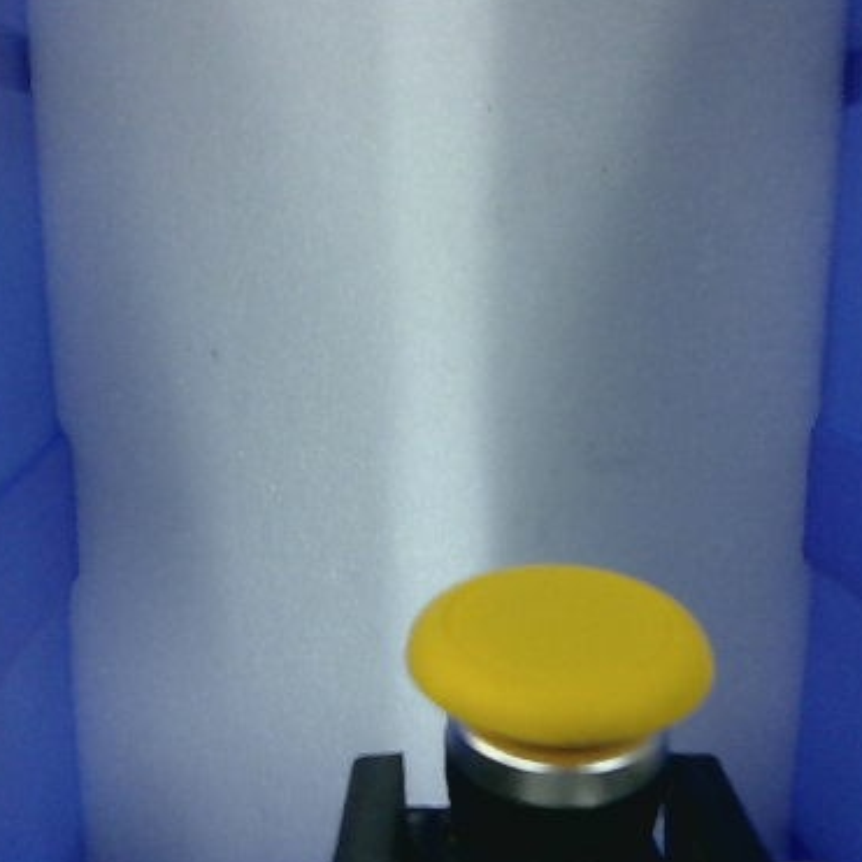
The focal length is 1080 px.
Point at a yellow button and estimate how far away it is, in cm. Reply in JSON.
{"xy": [547, 654], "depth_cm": 14.5}
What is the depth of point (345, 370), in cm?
23.3
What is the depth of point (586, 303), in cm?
23.4
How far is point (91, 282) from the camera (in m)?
0.223
